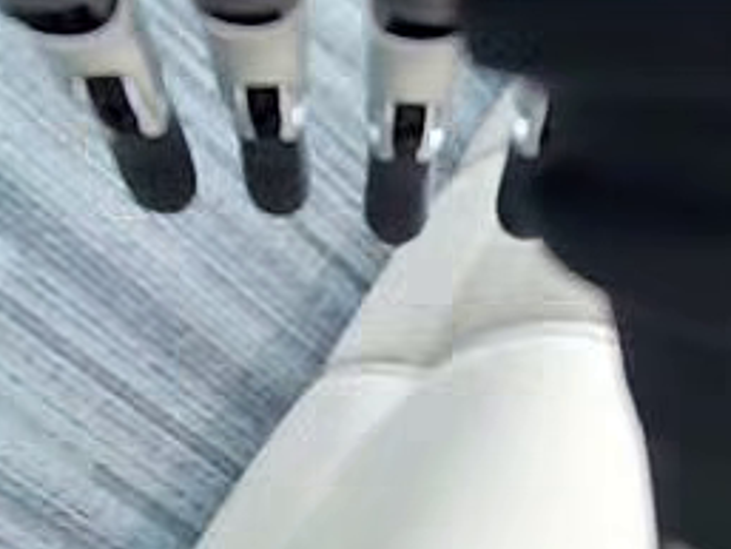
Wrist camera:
Say the depth of the surface at (x=723, y=228). No need to be exact.
5 cm.
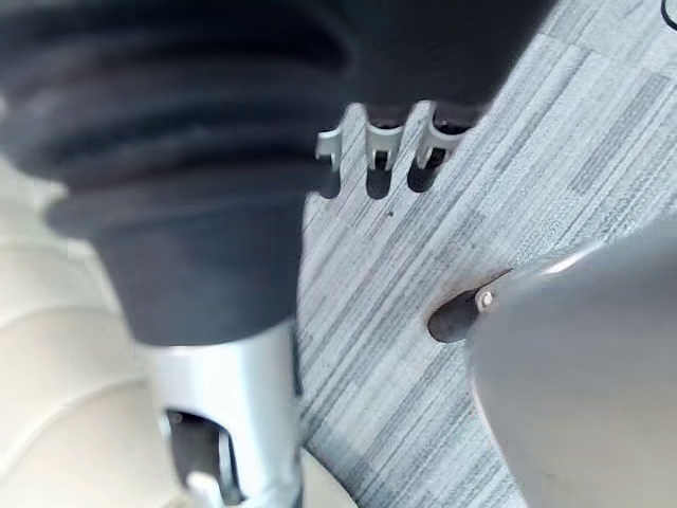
Say the depth of the surface at (x=599, y=82). No need to be exact.
47 cm.
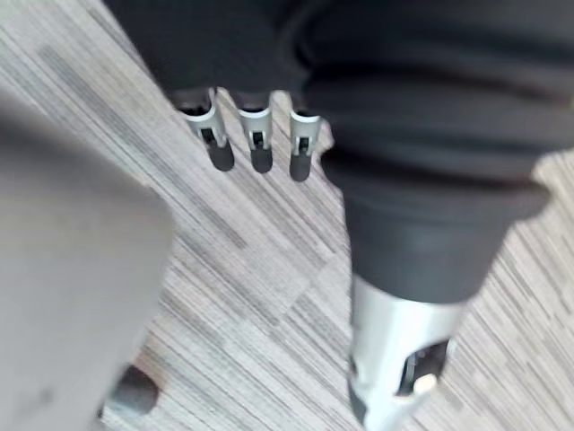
Say the depth of the surface at (x=188, y=220). No need to be exact.
51 cm.
